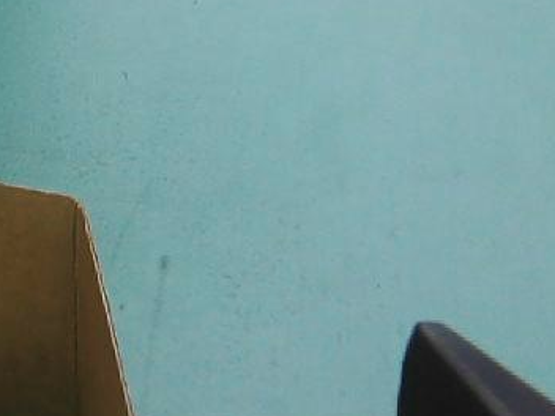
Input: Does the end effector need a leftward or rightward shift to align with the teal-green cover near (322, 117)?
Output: right
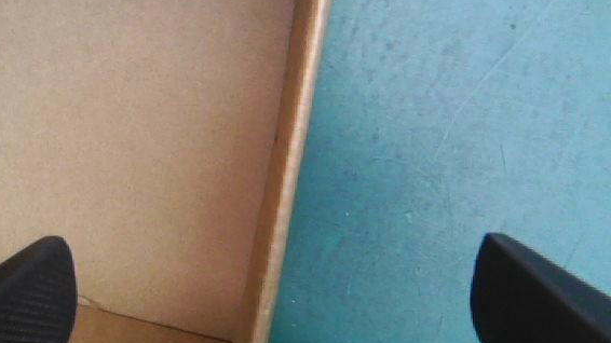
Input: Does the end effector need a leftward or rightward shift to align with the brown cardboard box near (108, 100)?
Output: left
